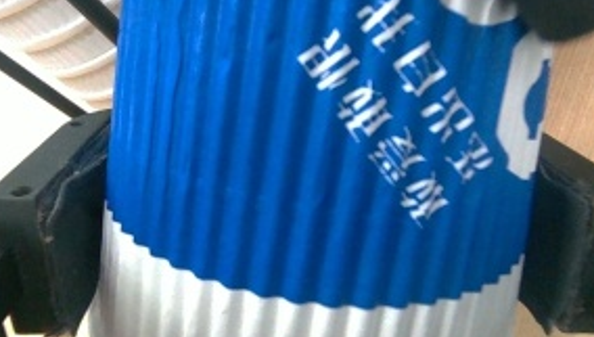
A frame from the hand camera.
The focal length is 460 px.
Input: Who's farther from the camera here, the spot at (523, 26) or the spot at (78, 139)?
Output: the spot at (78, 139)
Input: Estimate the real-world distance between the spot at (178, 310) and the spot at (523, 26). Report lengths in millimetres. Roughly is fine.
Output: ~59 mm
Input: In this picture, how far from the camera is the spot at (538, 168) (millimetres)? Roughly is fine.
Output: ~81 mm
